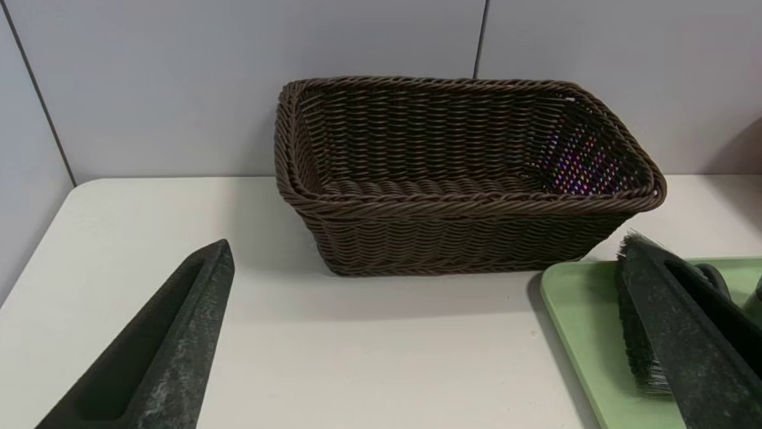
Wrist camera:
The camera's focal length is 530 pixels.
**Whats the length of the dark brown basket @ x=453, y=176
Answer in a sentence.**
The overall length of the dark brown basket @ x=453, y=176 works out to 11.6 inches.

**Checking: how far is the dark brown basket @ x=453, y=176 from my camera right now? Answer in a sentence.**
In camera coordinates, the dark brown basket @ x=453, y=176 has a depth of 21.7 inches.

